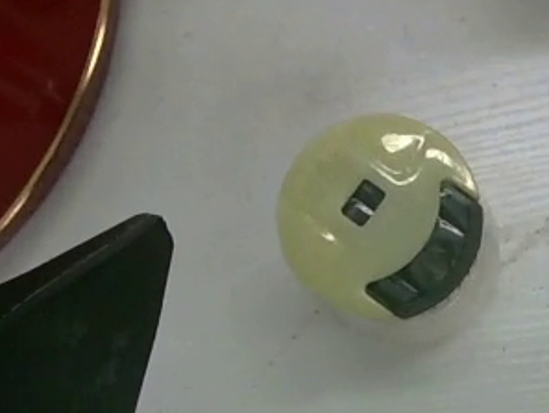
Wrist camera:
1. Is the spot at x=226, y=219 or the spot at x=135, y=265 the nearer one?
The spot at x=135, y=265 is the nearer one.
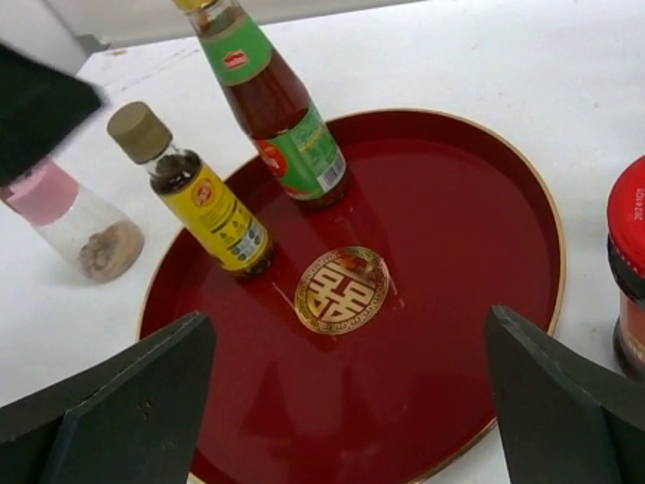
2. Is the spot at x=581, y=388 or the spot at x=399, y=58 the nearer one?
The spot at x=581, y=388 is the nearer one.
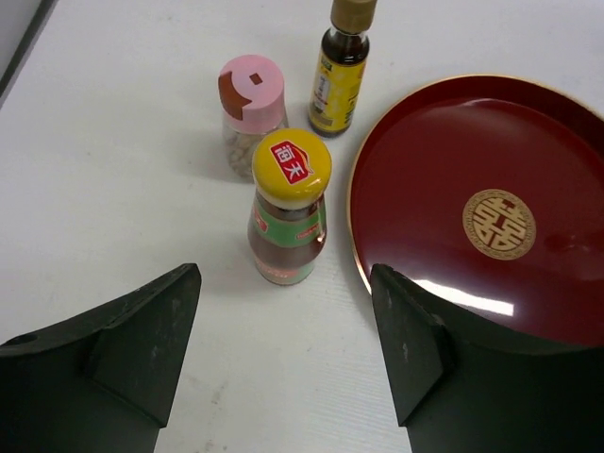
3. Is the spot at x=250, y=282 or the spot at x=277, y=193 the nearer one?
The spot at x=277, y=193 is the nearer one.
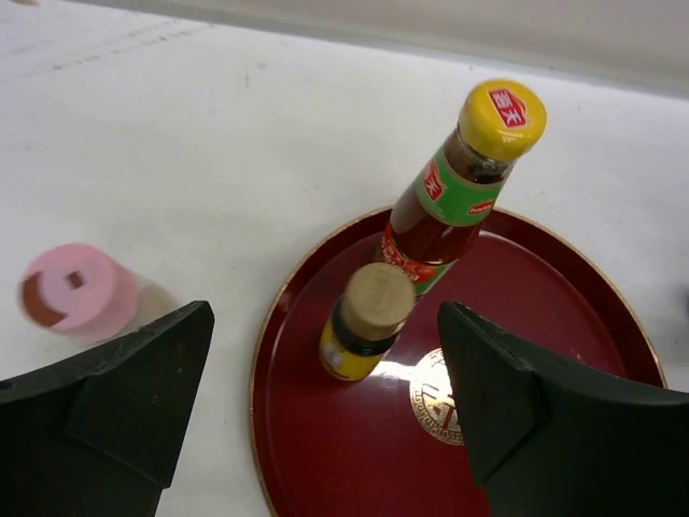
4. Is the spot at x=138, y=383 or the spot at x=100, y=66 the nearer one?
The spot at x=138, y=383 is the nearer one.
